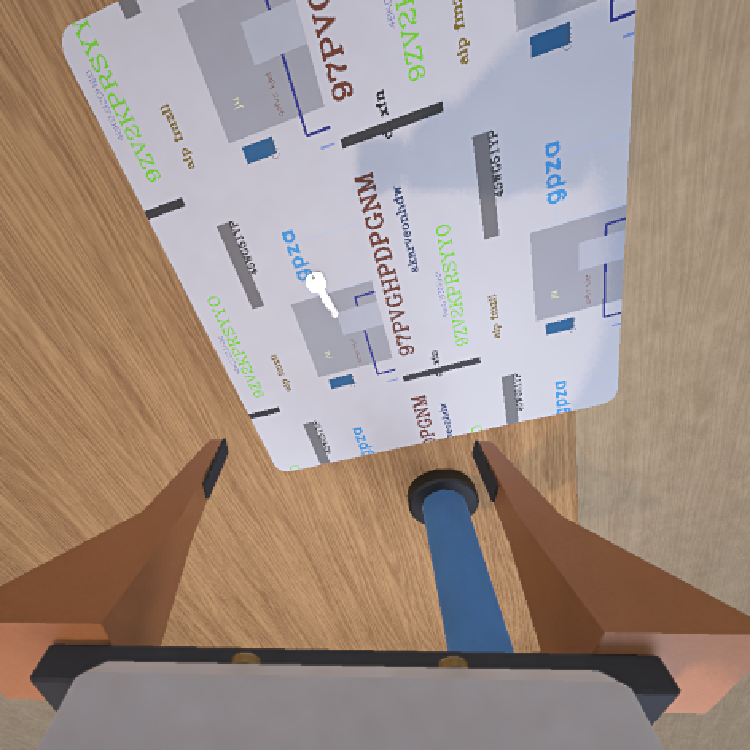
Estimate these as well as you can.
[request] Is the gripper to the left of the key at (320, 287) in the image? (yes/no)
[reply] No.
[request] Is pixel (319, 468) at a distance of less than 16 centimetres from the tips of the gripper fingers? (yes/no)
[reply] No.
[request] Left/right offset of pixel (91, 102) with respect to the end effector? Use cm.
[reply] Left 21.1 centimetres.
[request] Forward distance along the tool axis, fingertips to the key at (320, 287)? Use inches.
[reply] 10.5 inches.
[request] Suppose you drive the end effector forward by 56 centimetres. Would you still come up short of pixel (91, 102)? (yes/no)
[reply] No.
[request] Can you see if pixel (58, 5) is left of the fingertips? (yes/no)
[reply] Yes.
